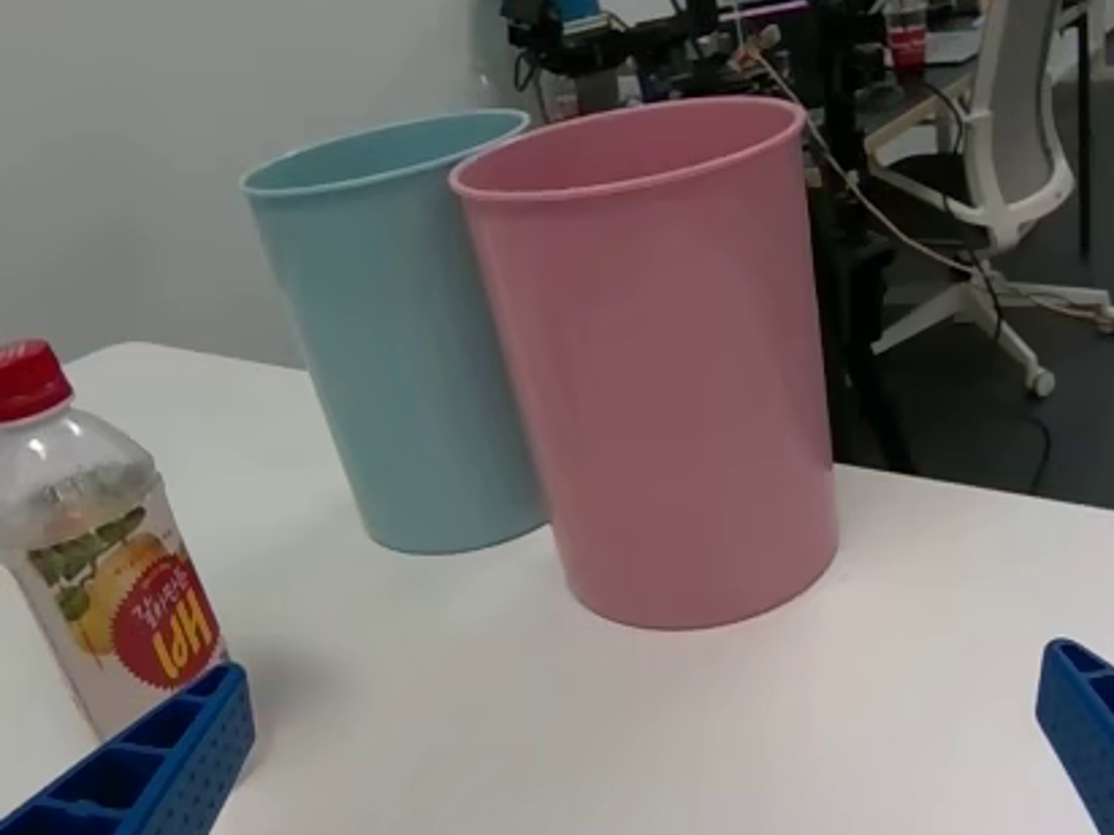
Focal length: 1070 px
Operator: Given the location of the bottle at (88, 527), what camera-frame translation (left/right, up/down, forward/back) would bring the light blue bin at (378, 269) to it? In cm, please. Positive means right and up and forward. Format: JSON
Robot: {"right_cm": -7.9, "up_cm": -11.3, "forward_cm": -13.5}
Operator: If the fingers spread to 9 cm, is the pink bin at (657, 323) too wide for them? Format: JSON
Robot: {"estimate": true}
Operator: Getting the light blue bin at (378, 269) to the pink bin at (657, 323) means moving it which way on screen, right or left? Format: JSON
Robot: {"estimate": "right"}
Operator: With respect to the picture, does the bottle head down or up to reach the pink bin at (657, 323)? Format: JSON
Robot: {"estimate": "up"}
